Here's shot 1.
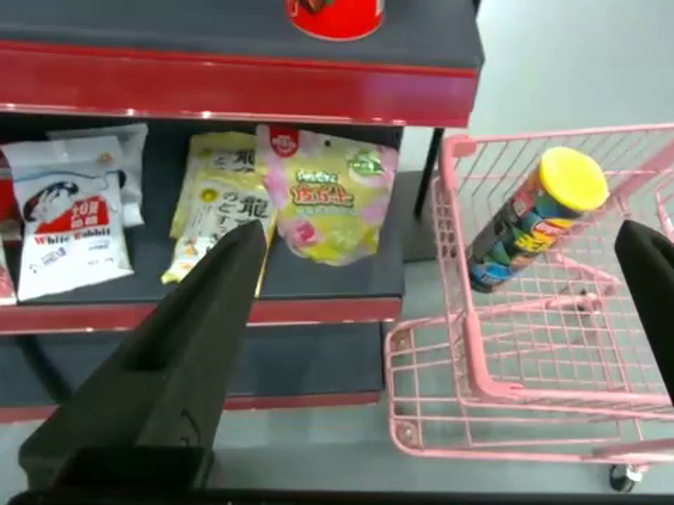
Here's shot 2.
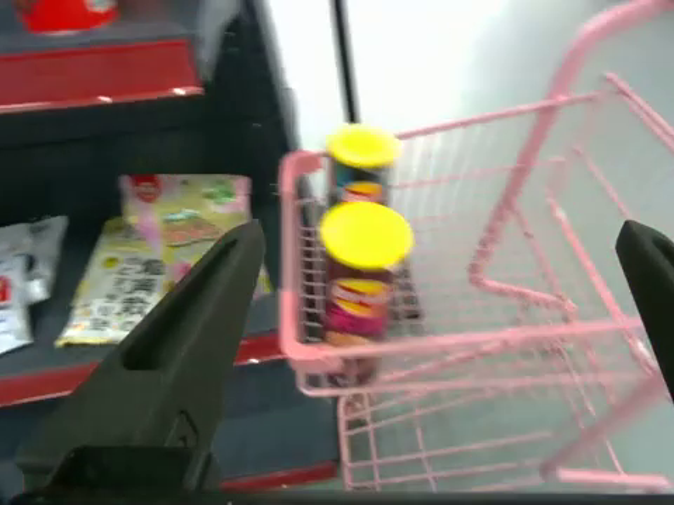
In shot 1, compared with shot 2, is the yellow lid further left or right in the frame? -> Right.
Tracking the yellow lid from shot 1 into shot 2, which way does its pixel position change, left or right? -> Left.
